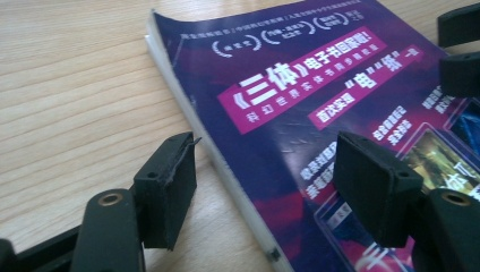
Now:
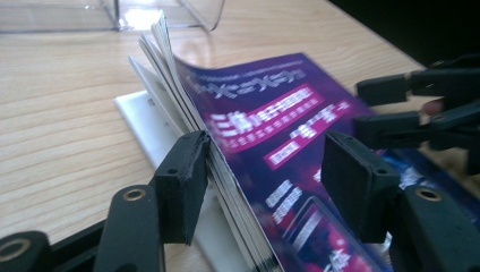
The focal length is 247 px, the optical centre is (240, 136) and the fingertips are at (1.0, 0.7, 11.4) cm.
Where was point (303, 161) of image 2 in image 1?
[359, 116]
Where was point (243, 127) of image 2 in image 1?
[285, 82]
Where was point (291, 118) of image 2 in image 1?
[346, 65]
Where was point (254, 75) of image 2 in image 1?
[300, 17]
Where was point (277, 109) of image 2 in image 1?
[329, 55]
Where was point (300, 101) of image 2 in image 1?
[357, 46]
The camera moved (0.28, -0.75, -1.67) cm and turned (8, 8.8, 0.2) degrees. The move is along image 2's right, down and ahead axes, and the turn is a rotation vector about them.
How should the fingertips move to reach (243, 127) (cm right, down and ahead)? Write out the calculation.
Same point in image 1: (285, 82)
Lens distortion: small
Corrected for the turn = (285, 82) rotated by (-8, -8.8, -0.2) degrees = (246, 118)
Disparity in y = 118 - 127 = -9 px, too small to triangulate
Estimated depth ≈ 15.4 cm
Right of the camera = (x - centre x) × depth / focal length = (243 - 240) × 15.4 / 247 = 0.2 cm
Down from the camera = (y - centre y) × depth / focal length = (127 - 136) × 15.4 / 247 = -0.6 cm
From the fingertips = (right, down, depth) - fingertips = (0.2, -0.6, 15.4) - (1.0, 0.7, 11.4) = (-0.8, -1.3, 4.0) cm
Between the fingers? no
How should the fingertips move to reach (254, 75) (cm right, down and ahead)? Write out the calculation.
Same point in image 1: (300, 17)
Lens distortion: small
Corrected for the turn = (300, 17) rotated by (-8, -8.8, -0.2) degrees = (258, 59)
Disparity in y = 59 - 75 = -16 px
Pixels from centre = 59 - 136 = -77 px
Depth = (focal length × move down - pixels from centre × move ahead) / disparity = (247 × (-0.75) - (-77) × (-1.67)) / (-16) = (-185.25 - 128.59) / (-16) = -313.84 / (-16) = 19.6 cm
Right of the camera = (x - centre x) × depth / focal length = (254 - 240) × 19.6 / 247 = 1.1 cm
Down from the camera = (y - centre y) × depth / focal length = (75 - 136) × 19.6 / 247 = -4.8 cm
From the fingertips = (right, down, depth) - fingertips = (1.1, -4.8, 19.6) - (1.0, 0.7, 11.4) = (0.1, -5.5, 8.2) cm
Between the fingers? no
